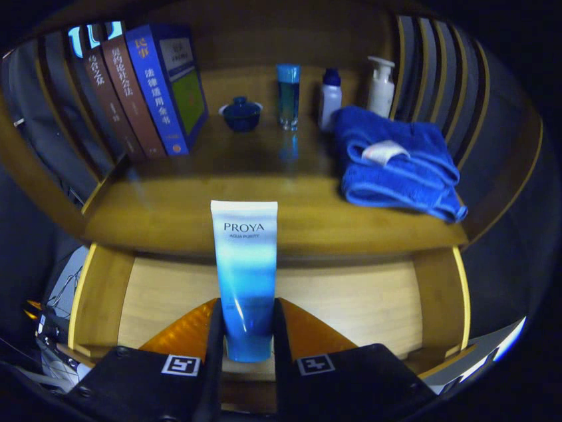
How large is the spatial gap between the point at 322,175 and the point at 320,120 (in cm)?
14.1

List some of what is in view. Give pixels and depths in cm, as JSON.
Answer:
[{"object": "blue cap", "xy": [332, 76], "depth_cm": 26.5}, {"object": "folded blue towel", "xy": [394, 160], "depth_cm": 21.1}, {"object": "small blue lidded cup", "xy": [241, 114], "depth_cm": 31.5}, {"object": "blue bottle", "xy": [288, 96], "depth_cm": 30.3}, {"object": "open wooden drawer", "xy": [351, 293], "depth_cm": 28.6}, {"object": "blue-and-white cosmetic tube", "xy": [245, 267], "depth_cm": 12.9}]

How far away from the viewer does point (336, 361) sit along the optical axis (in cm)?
6.0

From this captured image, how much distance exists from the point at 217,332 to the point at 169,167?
0.942 feet

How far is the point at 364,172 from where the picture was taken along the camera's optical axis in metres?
0.216

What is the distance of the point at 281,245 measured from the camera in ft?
0.695

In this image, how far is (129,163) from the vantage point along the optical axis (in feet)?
1.004

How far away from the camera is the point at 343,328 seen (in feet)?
0.833

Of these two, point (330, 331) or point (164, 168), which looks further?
point (164, 168)

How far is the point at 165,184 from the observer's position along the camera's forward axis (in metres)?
0.271

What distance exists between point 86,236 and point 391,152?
38.9 cm

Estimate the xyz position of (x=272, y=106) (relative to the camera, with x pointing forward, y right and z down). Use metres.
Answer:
(0.406, -0.010, -0.248)

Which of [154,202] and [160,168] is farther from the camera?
[160,168]

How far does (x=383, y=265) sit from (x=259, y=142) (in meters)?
0.300

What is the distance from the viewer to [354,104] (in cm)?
38.7

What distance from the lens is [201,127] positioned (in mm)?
373

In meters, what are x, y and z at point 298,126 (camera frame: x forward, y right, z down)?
(0.368, 0.036, -0.176)
